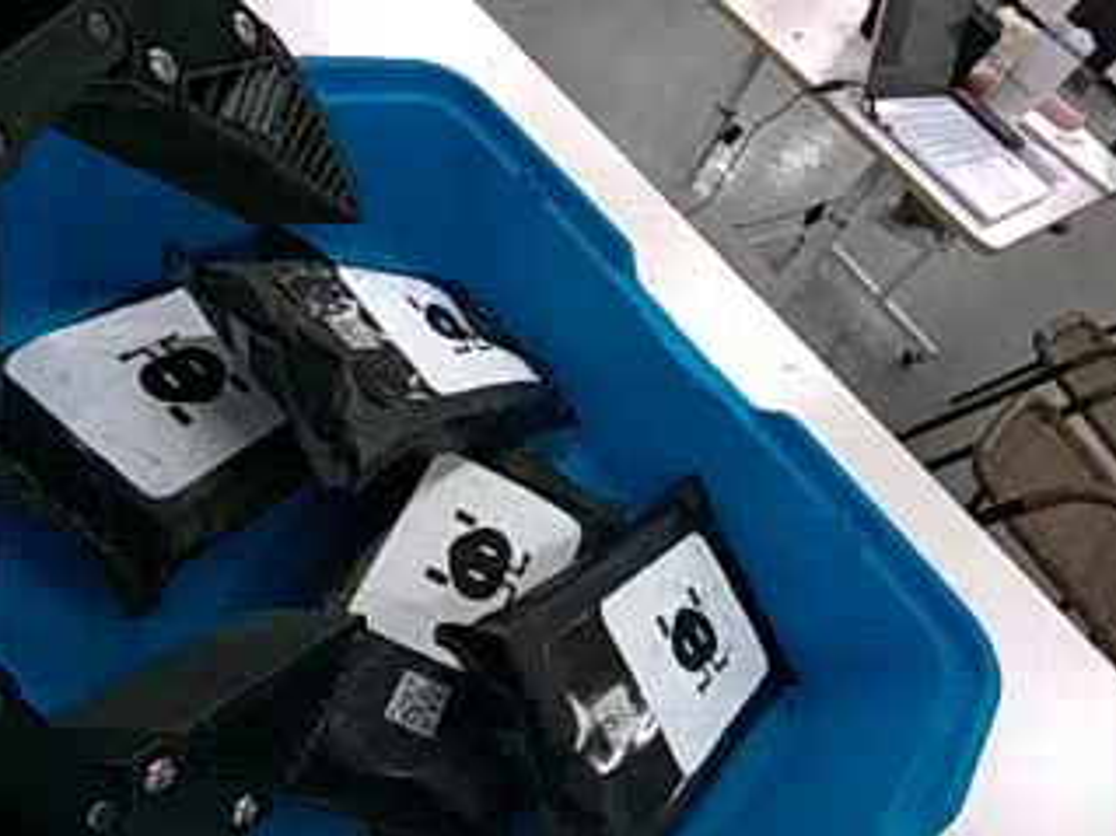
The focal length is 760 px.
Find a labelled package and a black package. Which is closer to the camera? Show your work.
Labelled package: pixel (418, 771), depth ~ 18.9 cm
Black package: pixel (634, 662), depth ~ 22.6 cm
Depths: 18.9 < 22.6
Closer: labelled package
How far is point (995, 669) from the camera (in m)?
0.245
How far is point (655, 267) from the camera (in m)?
0.448
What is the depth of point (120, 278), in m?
0.260
